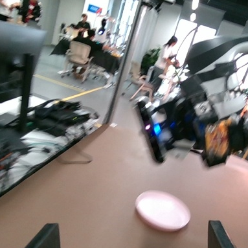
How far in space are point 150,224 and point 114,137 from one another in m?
0.672

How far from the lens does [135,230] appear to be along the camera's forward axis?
2.356 feet

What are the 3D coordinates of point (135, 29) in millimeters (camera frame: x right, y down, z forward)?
(59, -493, 1323)

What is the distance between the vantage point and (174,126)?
484 mm

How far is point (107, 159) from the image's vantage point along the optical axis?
111.1 centimetres

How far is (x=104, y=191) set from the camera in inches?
34.13

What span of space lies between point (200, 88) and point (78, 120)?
0.991 m

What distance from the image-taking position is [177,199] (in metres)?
0.932

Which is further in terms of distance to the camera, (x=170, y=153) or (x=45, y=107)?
(x=45, y=107)

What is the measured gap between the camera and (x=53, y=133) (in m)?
1.157

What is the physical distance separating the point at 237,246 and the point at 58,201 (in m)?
0.583

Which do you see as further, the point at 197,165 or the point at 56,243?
the point at 197,165

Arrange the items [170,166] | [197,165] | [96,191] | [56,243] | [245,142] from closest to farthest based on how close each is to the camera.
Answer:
1. [56,243]
2. [245,142]
3. [96,191]
4. [170,166]
5. [197,165]

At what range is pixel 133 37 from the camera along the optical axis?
1336mm

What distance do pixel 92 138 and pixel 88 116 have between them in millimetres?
243

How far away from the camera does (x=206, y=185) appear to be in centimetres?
113.0

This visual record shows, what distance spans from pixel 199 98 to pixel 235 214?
27.90 inches

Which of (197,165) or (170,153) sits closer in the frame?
(170,153)

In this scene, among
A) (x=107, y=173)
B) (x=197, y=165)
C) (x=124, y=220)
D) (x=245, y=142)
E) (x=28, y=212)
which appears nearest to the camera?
(x=245, y=142)

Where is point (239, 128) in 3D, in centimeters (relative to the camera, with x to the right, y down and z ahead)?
(22.5, 0.9, 46.9)

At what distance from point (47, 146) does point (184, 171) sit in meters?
0.643

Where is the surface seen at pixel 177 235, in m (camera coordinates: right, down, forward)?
(0.162, 0.342, 0.744)

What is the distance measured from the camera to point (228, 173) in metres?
1.339
